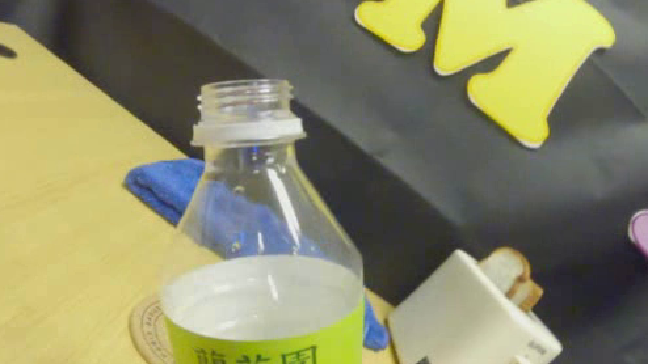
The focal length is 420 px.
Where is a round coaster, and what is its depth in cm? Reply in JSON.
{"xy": [147, 324], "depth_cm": 26.8}
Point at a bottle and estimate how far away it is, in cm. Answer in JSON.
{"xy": [263, 291], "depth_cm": 10.5}
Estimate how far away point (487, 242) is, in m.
0.568
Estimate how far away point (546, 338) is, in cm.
35.4
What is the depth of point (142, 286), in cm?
31.4
